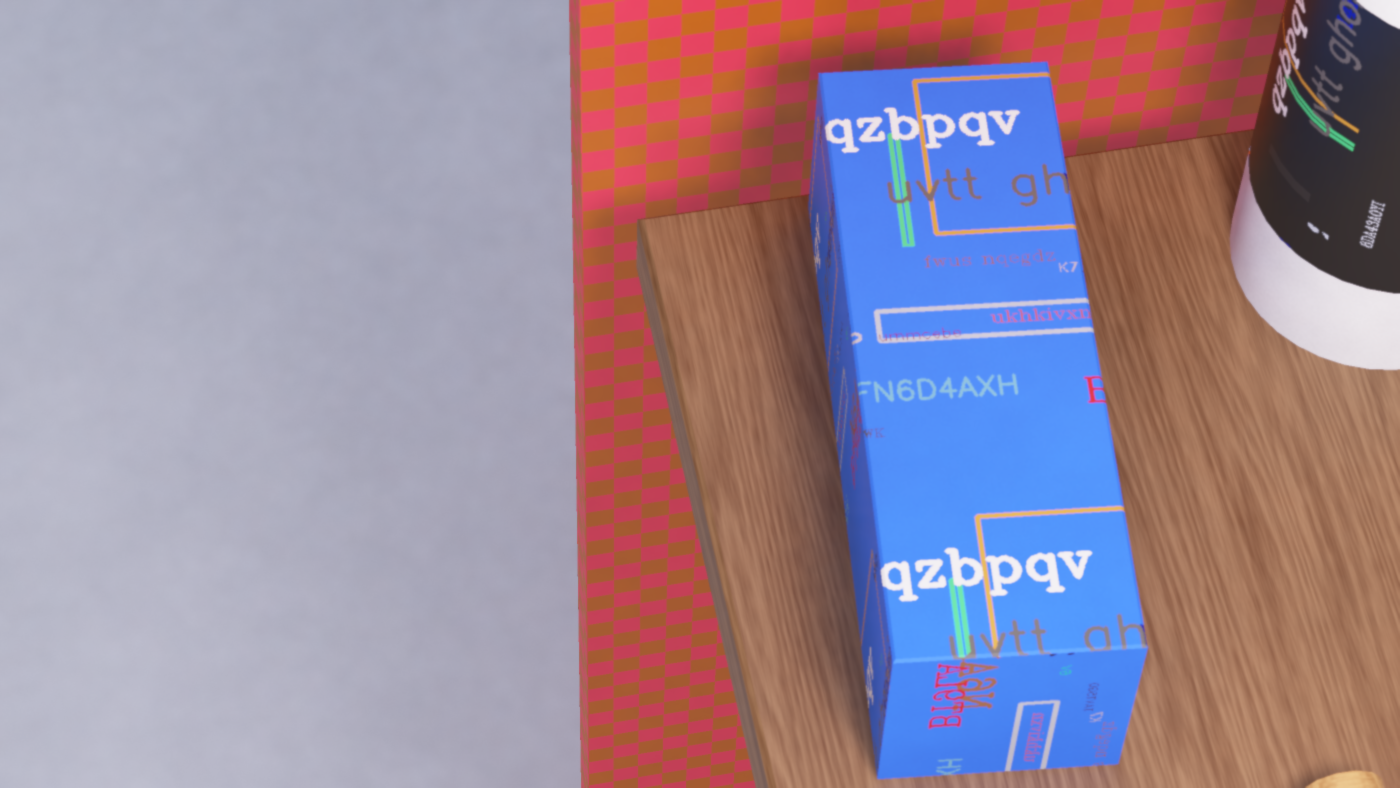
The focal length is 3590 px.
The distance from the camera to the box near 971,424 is 99.9 centimetres.
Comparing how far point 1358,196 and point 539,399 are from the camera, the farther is point 539,399.
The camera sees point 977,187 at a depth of 104.5 centimetres.
